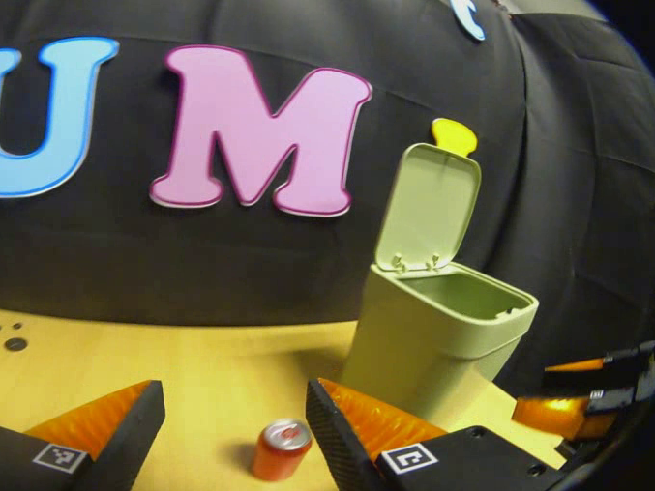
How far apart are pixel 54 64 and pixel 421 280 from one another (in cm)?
71.9

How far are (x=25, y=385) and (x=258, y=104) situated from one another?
0.68m

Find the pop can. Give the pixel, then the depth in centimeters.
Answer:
(281, 449), 26.4 centimeters

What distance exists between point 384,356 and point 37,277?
62.9 cm

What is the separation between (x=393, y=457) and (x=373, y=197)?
1.913 ft

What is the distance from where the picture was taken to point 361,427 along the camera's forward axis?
10.6 cm

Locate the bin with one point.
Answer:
(434,346)

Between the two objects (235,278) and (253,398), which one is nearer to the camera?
(253,398)

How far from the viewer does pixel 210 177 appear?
0.47 meters

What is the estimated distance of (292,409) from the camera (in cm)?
45.7

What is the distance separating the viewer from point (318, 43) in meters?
0.45

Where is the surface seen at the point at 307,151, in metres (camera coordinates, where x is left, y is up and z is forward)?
(0.029, 0.187, 0.524)

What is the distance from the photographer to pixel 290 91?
47.1 cm

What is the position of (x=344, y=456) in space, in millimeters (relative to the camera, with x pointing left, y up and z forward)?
(-14, -88, 91)

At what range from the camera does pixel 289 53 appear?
0.44 m

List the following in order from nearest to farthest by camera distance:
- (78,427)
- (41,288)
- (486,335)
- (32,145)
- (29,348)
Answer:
(78,427)
(486,335)
(32,145)
(29,348)
(41,288)

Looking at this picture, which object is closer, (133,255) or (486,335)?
(486,335)

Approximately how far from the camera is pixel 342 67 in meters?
0.49

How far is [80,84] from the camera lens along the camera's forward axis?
0.30 metres
